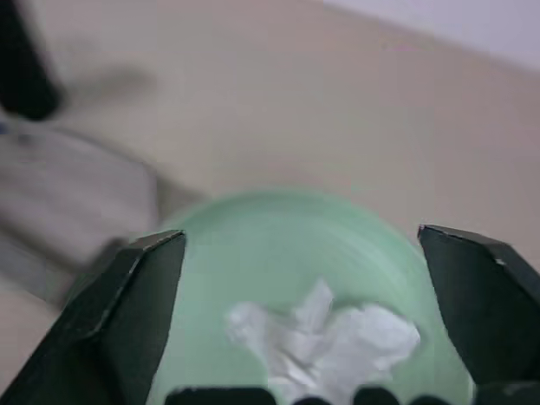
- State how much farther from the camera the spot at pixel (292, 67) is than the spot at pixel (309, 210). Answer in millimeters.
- 138 millimetres
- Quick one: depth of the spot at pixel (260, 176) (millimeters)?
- 265 millimetres
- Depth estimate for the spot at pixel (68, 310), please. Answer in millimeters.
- 61 millimetres
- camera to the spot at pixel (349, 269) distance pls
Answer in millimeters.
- 214 millimetres
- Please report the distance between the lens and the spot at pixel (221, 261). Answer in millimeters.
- 211 millimetres
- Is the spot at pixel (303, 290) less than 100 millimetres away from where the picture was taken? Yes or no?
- no
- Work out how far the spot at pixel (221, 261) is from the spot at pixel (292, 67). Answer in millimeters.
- 251 millimetres
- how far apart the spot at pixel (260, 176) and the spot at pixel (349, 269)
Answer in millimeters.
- 98 millimetres
